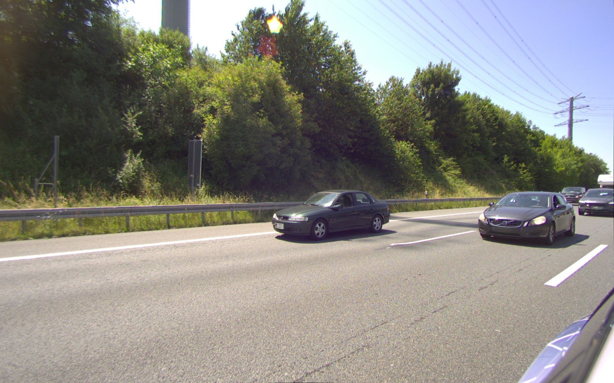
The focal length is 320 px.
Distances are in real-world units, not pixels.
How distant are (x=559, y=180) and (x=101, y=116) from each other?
72.1m

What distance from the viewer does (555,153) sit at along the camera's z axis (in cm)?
6595

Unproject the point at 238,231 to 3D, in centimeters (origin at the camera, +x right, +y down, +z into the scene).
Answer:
(-215, 140, 1056)

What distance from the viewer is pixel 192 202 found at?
12927 mm

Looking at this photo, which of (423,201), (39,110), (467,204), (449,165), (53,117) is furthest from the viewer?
(449,165)

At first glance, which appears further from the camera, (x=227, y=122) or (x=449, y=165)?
(x=449, y=165)

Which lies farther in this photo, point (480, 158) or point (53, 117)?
point (480, 158)

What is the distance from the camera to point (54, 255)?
6710mm

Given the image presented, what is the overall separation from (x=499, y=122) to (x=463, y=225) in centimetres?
5213

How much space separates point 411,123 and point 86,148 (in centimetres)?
2974

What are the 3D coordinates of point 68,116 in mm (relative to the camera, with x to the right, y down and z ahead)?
(-12194, -3573, 16490)

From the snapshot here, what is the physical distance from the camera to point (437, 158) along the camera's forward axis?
38.6 metres

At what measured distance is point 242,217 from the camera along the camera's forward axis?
1356 cm

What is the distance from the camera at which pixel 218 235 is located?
968cm

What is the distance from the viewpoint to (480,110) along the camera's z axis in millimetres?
54798

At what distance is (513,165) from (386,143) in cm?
3625

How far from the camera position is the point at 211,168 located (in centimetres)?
1829

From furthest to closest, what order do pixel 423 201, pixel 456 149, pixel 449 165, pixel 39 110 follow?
pixel 456 149, pixel 449 165, pixel 423 201, pixel 39 110

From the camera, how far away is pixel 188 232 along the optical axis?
10330 millimetres

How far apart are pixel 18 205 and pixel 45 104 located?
273 inches

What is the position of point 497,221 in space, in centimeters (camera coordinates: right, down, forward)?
(557, 94, 910)

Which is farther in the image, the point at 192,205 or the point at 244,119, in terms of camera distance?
the point at 244,119

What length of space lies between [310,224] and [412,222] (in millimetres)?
6787
